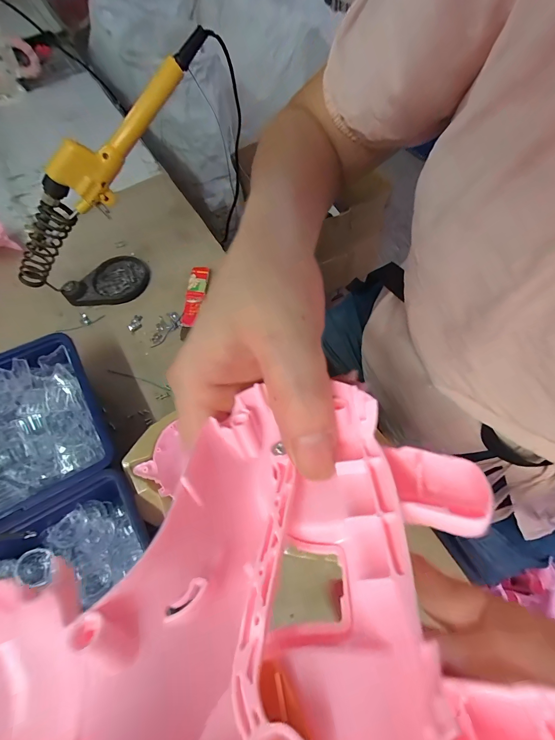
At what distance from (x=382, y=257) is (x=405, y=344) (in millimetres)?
627

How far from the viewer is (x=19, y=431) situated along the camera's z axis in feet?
0.863

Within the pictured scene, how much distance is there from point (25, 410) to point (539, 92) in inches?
15.71

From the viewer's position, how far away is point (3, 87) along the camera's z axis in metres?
0.532

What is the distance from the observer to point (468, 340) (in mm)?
209

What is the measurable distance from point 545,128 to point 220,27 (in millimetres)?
876

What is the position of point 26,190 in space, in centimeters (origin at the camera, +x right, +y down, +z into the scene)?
(-37.7, -27.0, 46.5)

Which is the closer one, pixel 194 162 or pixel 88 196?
pixel 88 196

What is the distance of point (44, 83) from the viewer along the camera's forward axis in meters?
0.574

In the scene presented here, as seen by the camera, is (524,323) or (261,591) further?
(524,323)

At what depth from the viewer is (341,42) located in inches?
8.41

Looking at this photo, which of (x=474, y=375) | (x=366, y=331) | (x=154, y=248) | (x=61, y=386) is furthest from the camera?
(x=154, y=248)

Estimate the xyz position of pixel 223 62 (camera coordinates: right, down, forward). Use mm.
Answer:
(-105, -593, 597)

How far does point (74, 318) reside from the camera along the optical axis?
1.195ft

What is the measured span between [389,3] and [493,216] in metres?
0.145

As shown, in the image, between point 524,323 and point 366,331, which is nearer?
point 524,323

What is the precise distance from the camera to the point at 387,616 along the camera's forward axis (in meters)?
0.071

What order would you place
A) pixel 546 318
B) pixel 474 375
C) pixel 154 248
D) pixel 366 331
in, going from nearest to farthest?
1. pixel 546 318
2. pixel 474 375
3. pixel 366 331
4. pixel 154 248

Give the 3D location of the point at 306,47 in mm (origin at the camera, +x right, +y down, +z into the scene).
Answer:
(71, -778, 745)

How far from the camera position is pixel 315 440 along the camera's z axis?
0.096m

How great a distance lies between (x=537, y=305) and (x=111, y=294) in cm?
39.7

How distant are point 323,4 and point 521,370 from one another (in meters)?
1.001

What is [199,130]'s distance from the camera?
0.658 metres
